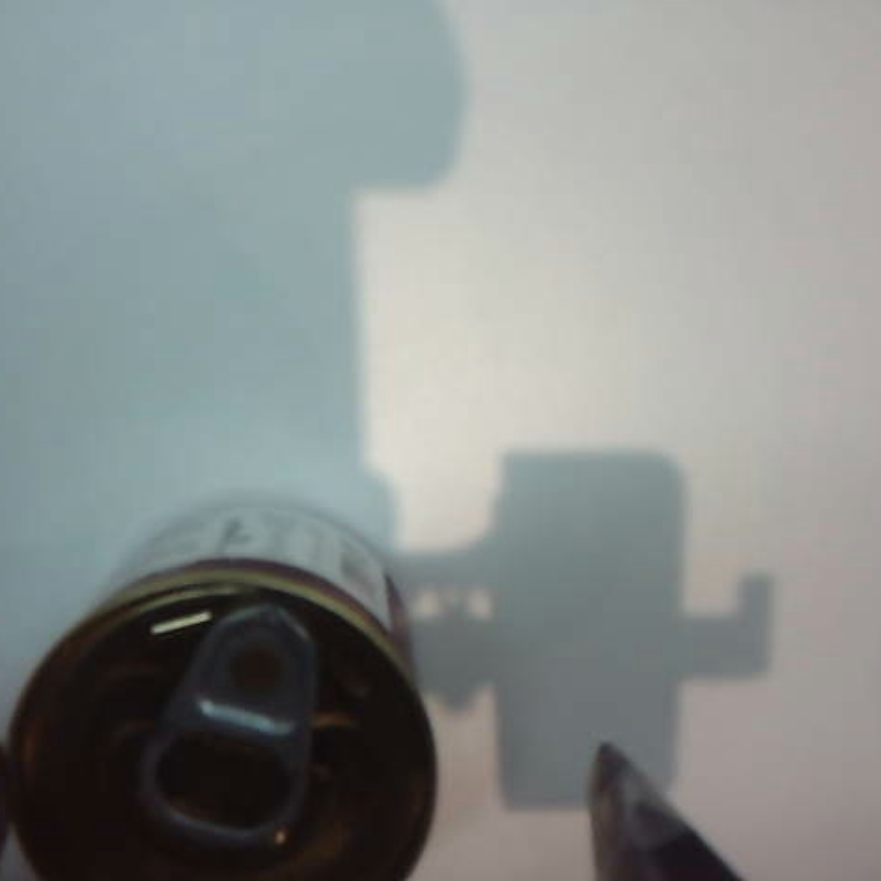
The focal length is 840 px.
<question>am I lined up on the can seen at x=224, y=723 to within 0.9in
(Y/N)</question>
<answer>Y</answer>
